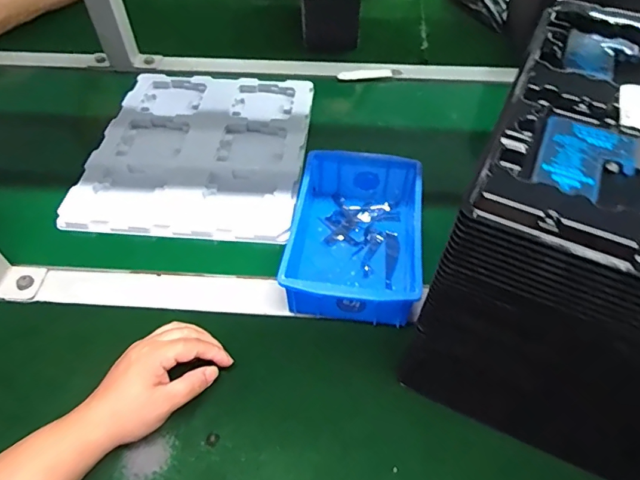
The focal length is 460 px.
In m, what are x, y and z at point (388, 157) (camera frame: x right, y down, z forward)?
(0.082, -0.098, 0.548)

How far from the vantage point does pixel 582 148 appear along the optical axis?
28.5 cm

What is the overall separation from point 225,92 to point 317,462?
21.95 inches

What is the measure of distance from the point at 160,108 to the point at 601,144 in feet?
2.030

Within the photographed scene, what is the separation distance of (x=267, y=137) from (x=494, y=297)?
1.477 feet

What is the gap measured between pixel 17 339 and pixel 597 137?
53.8cm

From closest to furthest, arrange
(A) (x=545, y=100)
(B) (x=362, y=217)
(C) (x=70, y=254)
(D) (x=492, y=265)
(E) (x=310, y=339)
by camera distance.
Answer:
(D) (x=492, y=265) → (A) (x=545, y=100) → (E) (x=310, y=339) → (B) (x=362, y=217) → (C) (x=70, y=254)

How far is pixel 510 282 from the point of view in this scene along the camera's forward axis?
277mm

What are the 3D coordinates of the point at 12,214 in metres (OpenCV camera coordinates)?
(-0.445, -0.037, 0.667)

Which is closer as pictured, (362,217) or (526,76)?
(526,76)

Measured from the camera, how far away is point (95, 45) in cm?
80.9

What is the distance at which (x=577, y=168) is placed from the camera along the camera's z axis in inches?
10.78

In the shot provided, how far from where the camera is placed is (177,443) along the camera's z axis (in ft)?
1.296

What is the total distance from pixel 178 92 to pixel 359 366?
1.736 ft

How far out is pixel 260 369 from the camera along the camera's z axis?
441 millimetres

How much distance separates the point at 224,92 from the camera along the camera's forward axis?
722 millimetres

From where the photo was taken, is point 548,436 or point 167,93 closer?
point 548,436

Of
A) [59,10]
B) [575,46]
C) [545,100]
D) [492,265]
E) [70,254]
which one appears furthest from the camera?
[59,10]

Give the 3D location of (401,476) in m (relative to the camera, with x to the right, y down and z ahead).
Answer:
(0.067, 0.194, 0.377)

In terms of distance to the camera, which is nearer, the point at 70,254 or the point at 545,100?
the point at 545,100

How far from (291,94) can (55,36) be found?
1.545 ft

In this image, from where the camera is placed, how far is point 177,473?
38.1 cm

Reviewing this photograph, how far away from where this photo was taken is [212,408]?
41.5 centimetres
